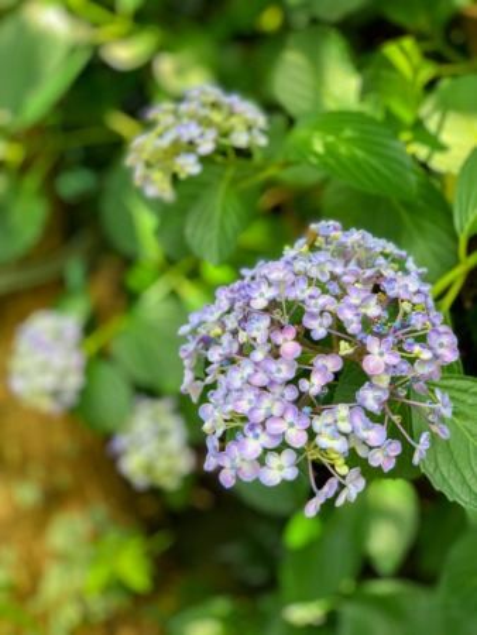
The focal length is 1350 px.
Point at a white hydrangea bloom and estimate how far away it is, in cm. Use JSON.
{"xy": [192, 137], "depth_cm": 90.4}
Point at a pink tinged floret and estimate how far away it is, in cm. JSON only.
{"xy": [278, 467], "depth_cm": 72.0}
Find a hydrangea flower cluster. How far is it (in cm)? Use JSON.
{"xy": [318, 363], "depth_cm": 73.1}
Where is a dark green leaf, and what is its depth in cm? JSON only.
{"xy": [359, 153], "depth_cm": 89.4}
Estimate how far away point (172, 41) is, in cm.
128.6
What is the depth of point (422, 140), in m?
0.92
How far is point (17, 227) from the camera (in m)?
1.31
